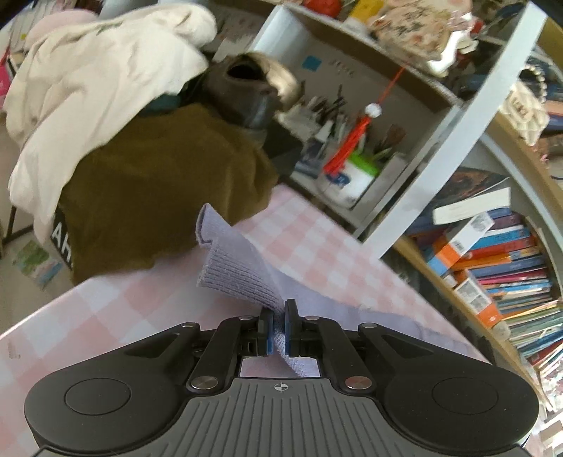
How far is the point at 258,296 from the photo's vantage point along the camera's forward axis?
0.12 metres

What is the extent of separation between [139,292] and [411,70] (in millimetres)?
485

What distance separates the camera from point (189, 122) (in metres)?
0.24

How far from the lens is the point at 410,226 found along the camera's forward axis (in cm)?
45.8

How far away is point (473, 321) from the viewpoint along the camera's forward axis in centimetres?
40.2

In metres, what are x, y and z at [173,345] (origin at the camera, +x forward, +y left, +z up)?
(0.075, 0.035, -0.033)

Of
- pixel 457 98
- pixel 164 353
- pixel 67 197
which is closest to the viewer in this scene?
pixel 164 353

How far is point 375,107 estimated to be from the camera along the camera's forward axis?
13.79 inches

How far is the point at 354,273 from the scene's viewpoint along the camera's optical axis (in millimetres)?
342

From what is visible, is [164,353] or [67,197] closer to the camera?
[164,353]

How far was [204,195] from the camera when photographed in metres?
0.22

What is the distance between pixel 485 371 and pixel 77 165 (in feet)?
0.90

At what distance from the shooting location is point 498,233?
38.3 cm

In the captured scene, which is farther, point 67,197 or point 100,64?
point 100,64

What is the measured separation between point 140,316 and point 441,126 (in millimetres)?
472

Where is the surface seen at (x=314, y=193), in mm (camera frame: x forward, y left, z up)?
(487, -60, 93)

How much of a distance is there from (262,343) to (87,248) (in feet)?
0.52

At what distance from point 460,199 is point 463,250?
0.338 ft

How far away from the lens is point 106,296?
0.15 metres

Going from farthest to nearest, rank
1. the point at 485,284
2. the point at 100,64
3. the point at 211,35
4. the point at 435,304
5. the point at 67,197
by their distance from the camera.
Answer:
the point at 435,304
the point at 485,284
the point at 211,35
the point at 100,64
the point at 67,197

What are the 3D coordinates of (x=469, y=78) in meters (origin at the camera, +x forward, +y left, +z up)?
(0.294, -0.317, 0.278)

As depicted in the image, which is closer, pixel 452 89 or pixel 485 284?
pixel 452 89

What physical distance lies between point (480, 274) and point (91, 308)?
607 millimetres
